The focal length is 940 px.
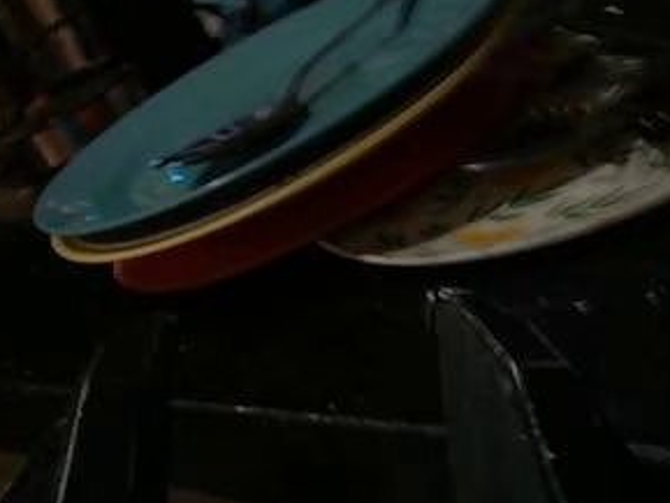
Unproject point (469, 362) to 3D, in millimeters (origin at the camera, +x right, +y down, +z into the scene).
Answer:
(14, 11, 101)

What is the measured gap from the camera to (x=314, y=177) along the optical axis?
0.287 meters

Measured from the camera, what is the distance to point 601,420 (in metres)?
0.084

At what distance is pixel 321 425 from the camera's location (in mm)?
248

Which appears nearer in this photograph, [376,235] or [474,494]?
[474,494]

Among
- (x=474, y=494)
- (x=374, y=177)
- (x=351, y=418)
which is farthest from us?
(x=374, y=177)

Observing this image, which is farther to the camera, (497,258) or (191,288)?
(191,288)

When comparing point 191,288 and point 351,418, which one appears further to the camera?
point 191,288

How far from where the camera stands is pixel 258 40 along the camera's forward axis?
46.6cm

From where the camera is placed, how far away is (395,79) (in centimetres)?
29.1

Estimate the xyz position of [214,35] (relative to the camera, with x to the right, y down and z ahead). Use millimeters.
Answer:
(-97, -174, 738)

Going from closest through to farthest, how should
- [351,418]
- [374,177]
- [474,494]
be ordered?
1. [474,494]
2. [351,418]
3. [374,177]

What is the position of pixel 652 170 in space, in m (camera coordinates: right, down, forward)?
(0.089, -0.024, 0.274)

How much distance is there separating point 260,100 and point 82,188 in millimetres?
89

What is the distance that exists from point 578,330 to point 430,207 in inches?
3.71

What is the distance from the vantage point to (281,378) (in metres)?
0.274

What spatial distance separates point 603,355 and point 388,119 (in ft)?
0.348

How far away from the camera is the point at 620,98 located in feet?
1.022

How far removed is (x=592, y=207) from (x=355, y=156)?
0.228 feet

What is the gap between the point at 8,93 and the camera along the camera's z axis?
2.755 ft

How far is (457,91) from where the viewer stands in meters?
0.317

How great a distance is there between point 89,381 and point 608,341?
16.3 centimetres

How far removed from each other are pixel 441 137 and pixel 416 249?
0.045 metres
